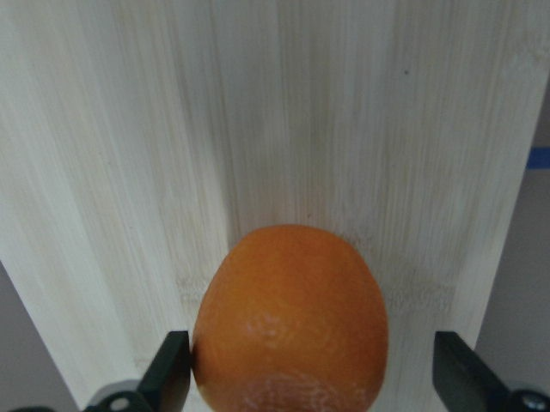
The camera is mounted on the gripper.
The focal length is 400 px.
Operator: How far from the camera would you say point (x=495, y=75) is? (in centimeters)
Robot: 13.1 cm
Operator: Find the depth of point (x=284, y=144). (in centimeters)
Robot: 15.0 cm
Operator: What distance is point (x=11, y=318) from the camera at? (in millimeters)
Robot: 233 mm
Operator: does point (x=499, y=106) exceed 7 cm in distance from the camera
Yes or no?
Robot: yes
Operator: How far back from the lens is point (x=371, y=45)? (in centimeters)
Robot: 13.0 cm
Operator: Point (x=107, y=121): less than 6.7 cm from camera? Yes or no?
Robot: no
